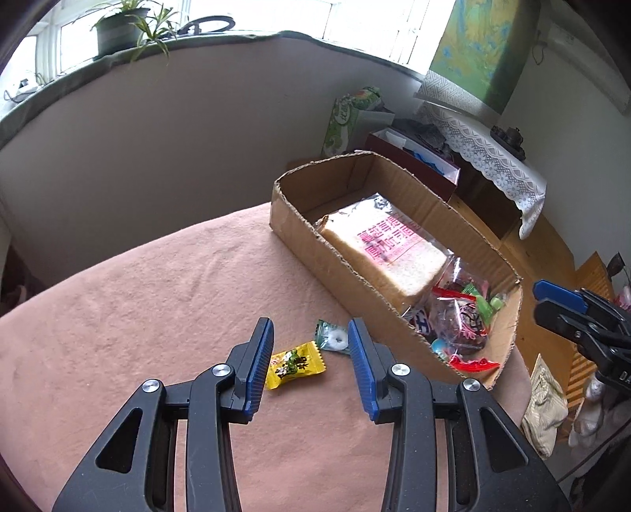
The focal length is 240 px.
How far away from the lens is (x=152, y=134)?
43.9cm

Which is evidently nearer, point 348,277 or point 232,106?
point 348,277

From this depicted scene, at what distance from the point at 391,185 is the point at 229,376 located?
296 mm

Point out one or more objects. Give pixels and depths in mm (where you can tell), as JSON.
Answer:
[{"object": "yellow wrapped candy", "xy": [295, 364], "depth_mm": 174}, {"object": "open cardboard box", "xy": [300, 240], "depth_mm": 211}, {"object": "green-and-clear wrapped mint", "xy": [333, 336]}, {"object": "pink cloth-covered table", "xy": [138, 315], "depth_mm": 173}]

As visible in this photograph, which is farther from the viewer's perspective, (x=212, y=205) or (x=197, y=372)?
(x=212, y=205)

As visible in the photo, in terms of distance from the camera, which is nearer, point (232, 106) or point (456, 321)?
point (456, 321)

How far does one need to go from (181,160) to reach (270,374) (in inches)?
24.15

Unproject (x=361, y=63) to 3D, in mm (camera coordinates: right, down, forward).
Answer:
(168, -656, 587)

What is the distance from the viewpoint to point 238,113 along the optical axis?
54.3cm

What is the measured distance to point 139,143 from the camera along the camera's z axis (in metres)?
0.43

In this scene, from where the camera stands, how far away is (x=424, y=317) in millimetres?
195

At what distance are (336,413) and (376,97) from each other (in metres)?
0.83

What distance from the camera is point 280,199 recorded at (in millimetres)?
203

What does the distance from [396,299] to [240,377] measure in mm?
134

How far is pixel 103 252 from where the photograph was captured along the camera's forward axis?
22.05 inches

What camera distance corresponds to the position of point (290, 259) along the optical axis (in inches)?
9.52

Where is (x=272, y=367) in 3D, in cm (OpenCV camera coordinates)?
(-2.8, 7.9, 16.9)

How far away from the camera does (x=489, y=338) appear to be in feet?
0.62
